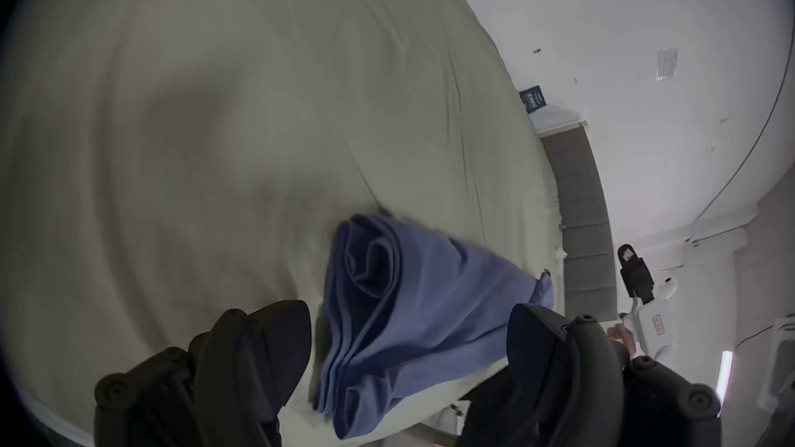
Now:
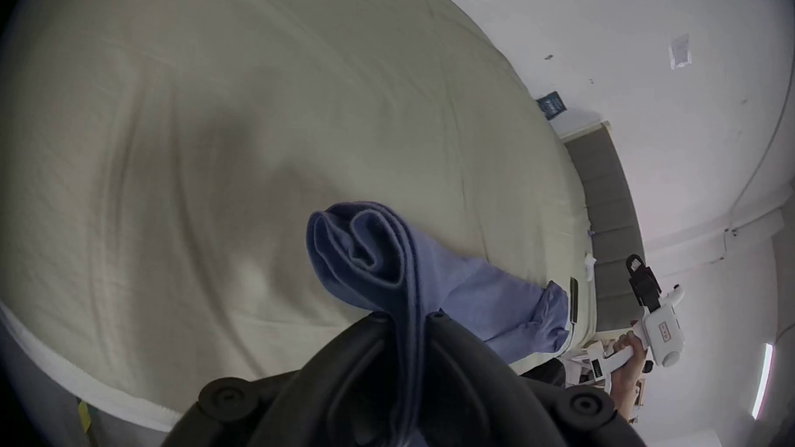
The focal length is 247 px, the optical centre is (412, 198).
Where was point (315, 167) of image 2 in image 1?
[302, 85]
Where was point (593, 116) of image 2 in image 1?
[572, 115]
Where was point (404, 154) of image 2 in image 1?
[408, 100]
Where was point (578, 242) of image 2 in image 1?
[551, 235]
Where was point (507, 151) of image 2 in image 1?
[498, 130]
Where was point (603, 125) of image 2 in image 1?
[581, 124]
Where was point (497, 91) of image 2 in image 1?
[489, 70]
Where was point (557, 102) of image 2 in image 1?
[538, 96]
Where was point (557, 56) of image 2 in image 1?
[546, 51]
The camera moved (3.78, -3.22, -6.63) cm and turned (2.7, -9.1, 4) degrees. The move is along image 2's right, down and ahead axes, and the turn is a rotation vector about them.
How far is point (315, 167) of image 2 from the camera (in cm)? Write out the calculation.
In image 1: (302, 85)
Lens distortion: too large to triangulate
Depth by eye: about 21.7 cm
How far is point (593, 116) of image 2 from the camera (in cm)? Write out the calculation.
In image 1: (572, 115)
Lens distortion: too large to triangulate
Depth by eye: about 122.6 cm
